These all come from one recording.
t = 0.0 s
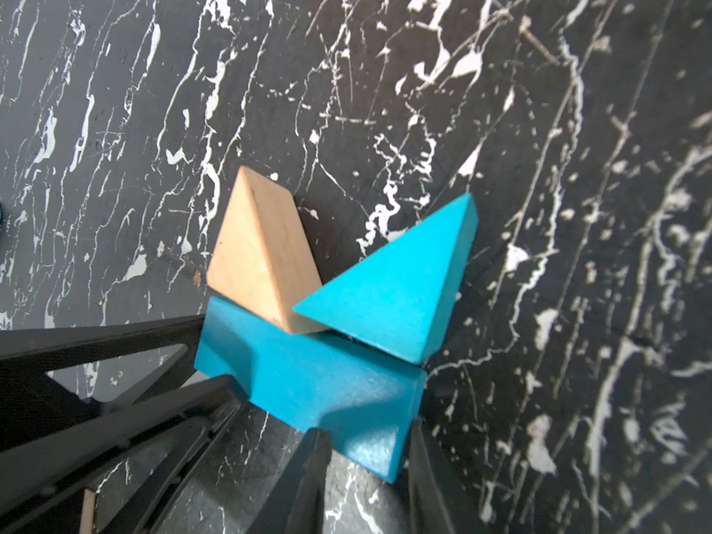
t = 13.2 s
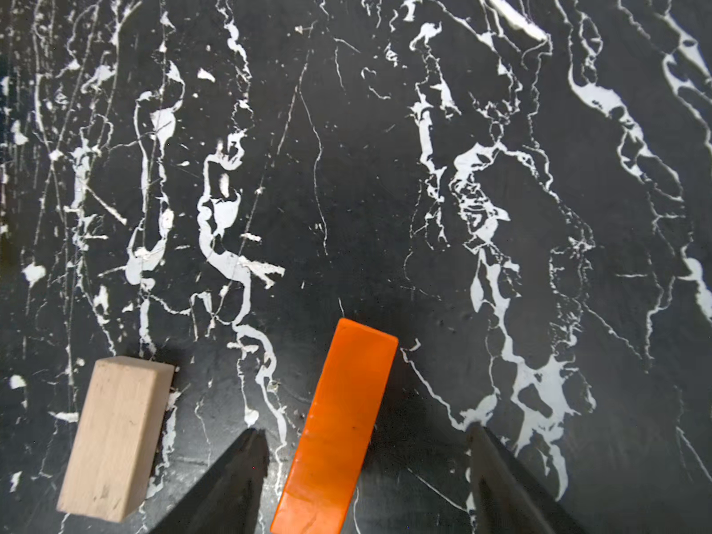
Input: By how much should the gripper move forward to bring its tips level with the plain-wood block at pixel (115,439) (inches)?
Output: 0.9
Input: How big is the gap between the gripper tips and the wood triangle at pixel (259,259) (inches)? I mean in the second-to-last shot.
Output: 2.5
